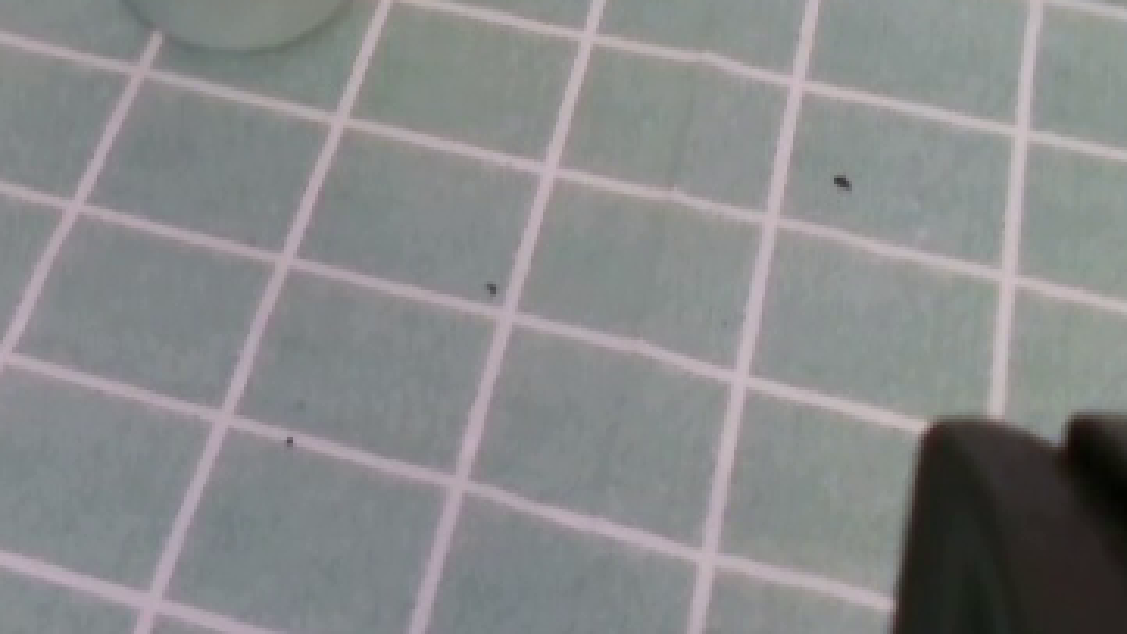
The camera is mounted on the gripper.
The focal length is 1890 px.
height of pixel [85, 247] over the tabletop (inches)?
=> Its height is 0.0 inches.
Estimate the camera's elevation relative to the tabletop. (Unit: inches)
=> It's 13.3 inches up.
